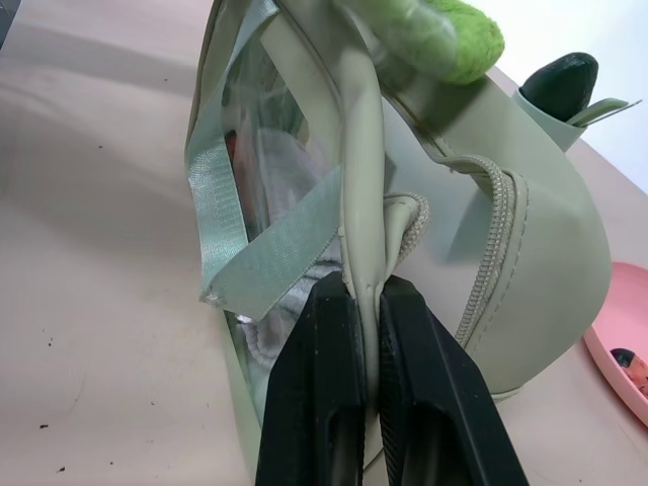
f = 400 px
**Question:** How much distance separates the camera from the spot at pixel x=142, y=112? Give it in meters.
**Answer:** ~0.331 m.

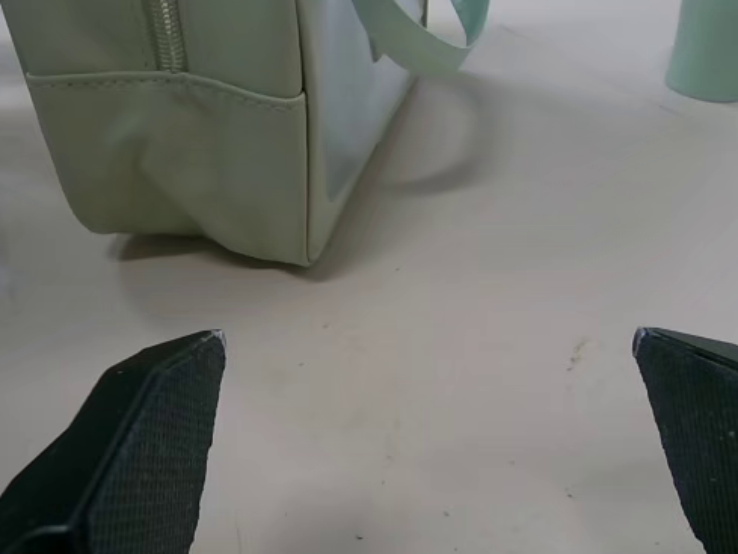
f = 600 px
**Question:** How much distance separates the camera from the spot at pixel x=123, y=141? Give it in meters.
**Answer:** ~0.202 m.

